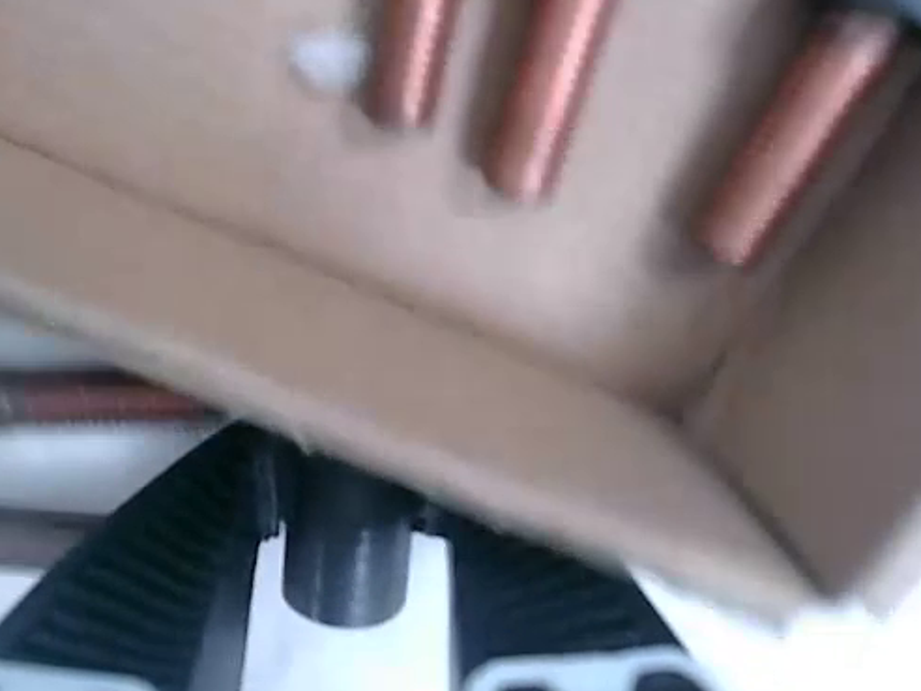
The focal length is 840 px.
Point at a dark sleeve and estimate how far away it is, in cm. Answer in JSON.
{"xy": [349, 581], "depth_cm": 11.9}
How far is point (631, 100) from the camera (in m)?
0.107
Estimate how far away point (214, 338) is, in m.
0.084
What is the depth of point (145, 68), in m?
0.109
